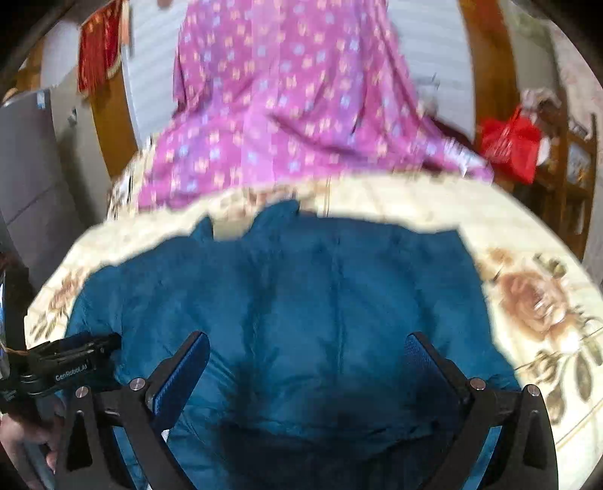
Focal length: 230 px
Where in the image do you see the jacket, and how far from the camera (in centimetres)?
Answer: column 320, row 294, 16.7 cm
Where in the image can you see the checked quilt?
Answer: I don't see a checked quilt.
Checking: how far is point column 278, row 296 from my camera right now?
Answer: The distance from the camera to point column 278, row 296 is 17.0 cm.
Not the pixel distance, the real one: how far is point column 427, row 237 from point column 354, row 420?
Answer: The distance from point column 427, row 237 to point column 354, row 420 is 17.4 cm.
